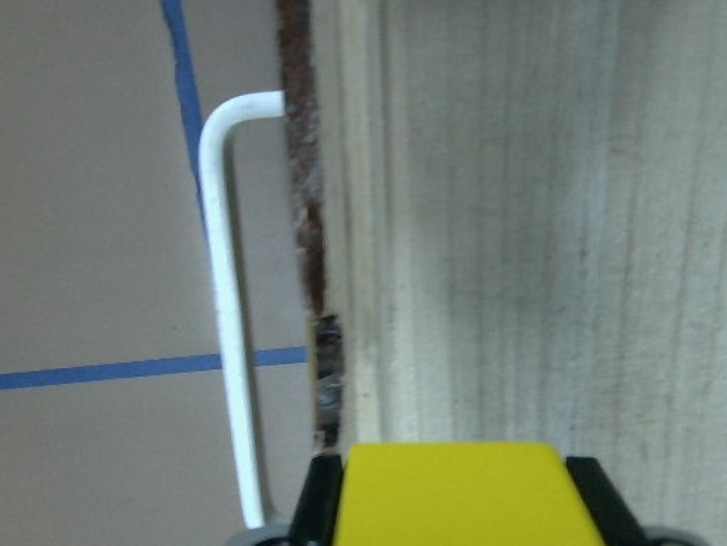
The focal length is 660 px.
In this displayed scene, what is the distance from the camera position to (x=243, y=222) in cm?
36.1

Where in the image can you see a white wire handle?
(227, 322)

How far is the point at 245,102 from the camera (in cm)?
20.3

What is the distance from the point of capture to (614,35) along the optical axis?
20.2 centimetres

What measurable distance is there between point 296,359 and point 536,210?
0.680 ft

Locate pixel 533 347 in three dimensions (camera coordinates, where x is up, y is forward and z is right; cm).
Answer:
(-2.7, 23.5, 6.1)

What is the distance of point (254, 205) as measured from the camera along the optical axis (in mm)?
357

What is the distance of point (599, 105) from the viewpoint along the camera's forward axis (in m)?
0.208

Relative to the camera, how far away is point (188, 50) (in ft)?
1.083

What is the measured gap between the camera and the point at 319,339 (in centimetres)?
19.1

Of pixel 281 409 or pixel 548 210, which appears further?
pixel 281 409

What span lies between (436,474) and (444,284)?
0.105 meters

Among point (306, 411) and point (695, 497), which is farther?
point (306, 411)

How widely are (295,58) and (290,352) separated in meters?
0.256

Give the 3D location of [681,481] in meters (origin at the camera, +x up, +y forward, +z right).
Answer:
(-0.081, 0.250, 0.124)

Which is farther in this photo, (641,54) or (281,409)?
(281,409)

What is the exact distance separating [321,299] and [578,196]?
98 mm

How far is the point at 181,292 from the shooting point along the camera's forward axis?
377 mm
